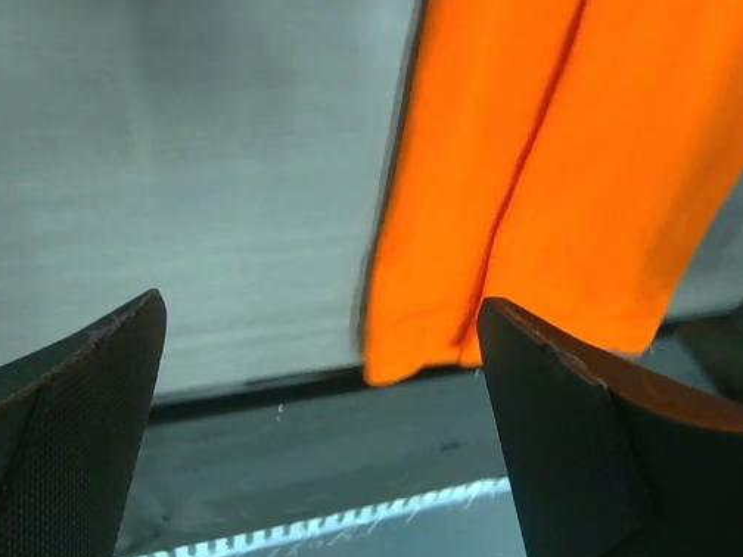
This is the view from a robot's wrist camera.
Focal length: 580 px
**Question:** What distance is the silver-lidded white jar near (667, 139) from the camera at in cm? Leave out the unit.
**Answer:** no silver-lidded white jar visible

